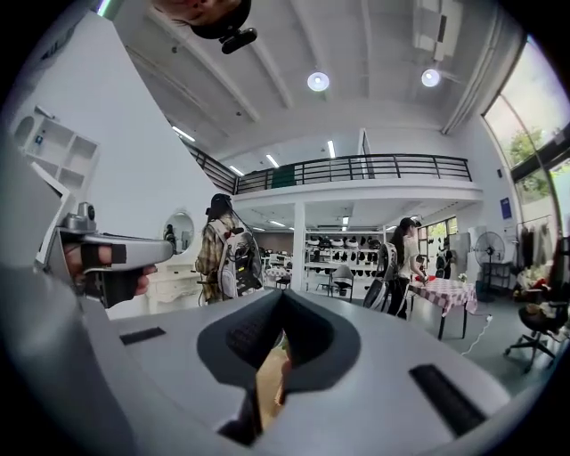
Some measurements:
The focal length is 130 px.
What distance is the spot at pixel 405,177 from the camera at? 2.75 m
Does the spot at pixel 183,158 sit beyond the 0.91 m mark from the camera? Yes
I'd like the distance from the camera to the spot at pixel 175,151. 1.39 m
